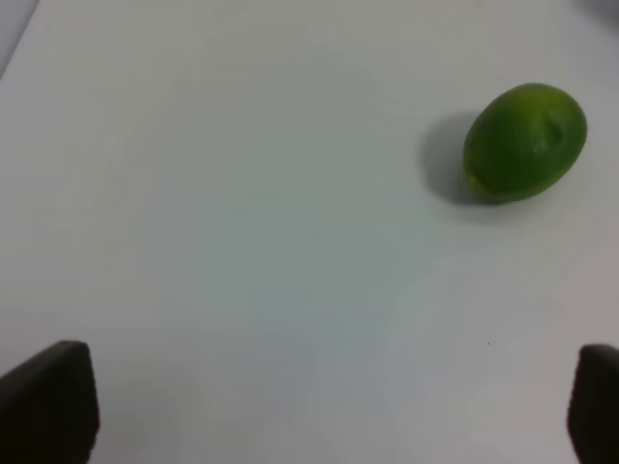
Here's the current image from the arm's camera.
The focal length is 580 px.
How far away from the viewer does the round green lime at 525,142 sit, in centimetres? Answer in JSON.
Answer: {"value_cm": 35.8}
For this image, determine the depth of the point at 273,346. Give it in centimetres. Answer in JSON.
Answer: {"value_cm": 36.2}
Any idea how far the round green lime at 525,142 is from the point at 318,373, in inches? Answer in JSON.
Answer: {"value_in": 7.4}
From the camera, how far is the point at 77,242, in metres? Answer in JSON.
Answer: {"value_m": 0.395}
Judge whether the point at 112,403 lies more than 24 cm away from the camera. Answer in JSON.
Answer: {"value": true}
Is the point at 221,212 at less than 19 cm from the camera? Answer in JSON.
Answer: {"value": false}
